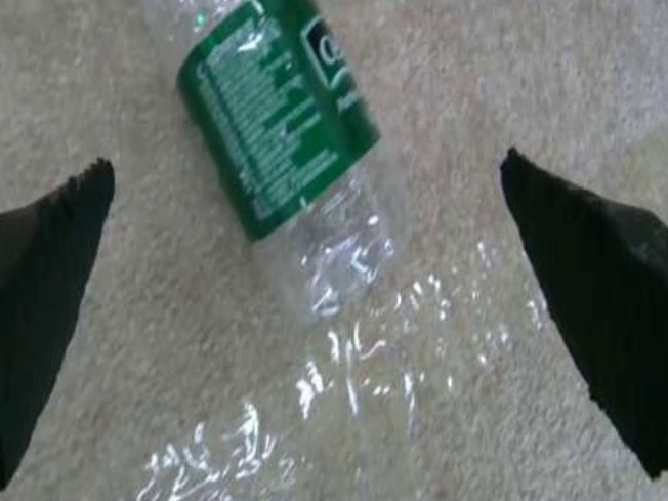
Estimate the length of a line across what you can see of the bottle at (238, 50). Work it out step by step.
Actual size ≈ 5.6 cm
Edges: (175, 80), (319, 12)
Size in the image = √((319 - 175)² + (80 - 12)²) = 159 px
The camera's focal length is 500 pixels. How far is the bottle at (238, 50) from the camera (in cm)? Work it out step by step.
Depth = focal length × actual size / size in the image = 500 × 5.6 / 159 = 17.6 cm
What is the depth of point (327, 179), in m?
0.175
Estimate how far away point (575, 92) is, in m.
0.289
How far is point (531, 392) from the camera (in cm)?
24.5
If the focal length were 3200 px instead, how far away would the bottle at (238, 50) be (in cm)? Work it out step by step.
Depth = focal length × actual size / size in the image = 3200 × 5.6 / 159 = 112.7 cm
